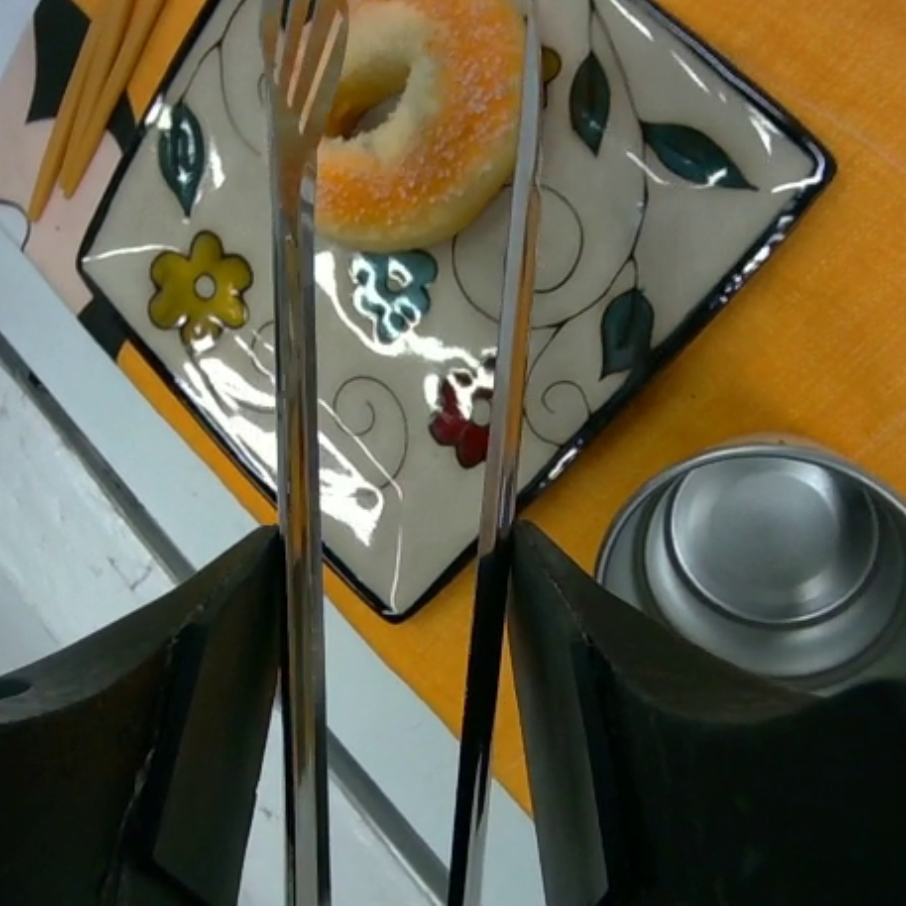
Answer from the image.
### Does the plate at (381, 421) lie on the left-hand or right-hand side of the gripper?
Left

### The bread at (417, 104): how far in front of the fingers, along the direction the hand points?
14.6 cm

### Does the TCP fall short of the plate at (381, 421) after 20 cm along its heading? Answer yes or no.
No

### Give me the side offset to the bread at (417, 104), measured from the fingertips.
Right 0.4 cm

